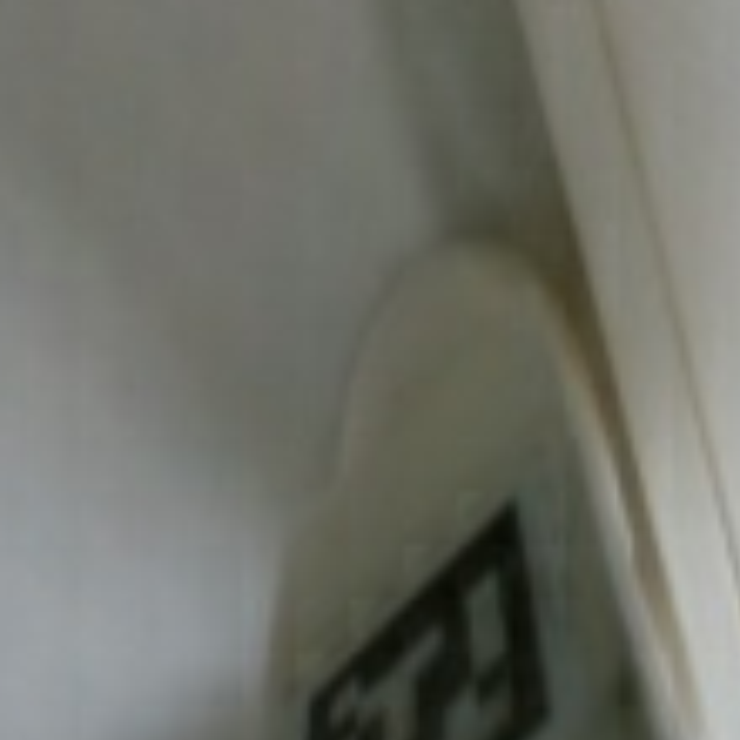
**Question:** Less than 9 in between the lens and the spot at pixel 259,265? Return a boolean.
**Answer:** true

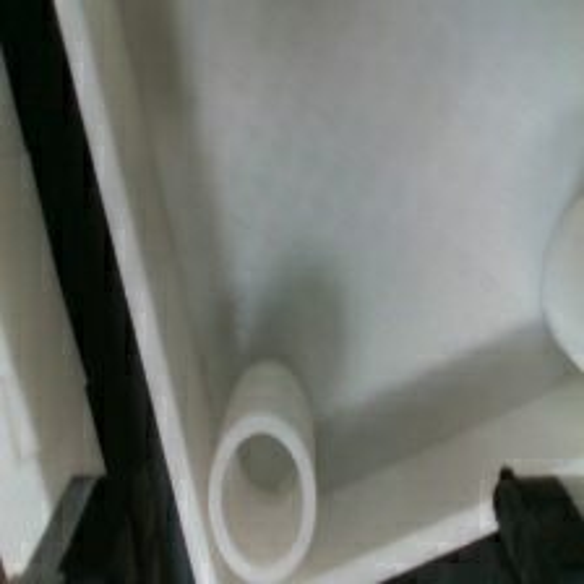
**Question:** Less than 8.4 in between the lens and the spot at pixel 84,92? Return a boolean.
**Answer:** true

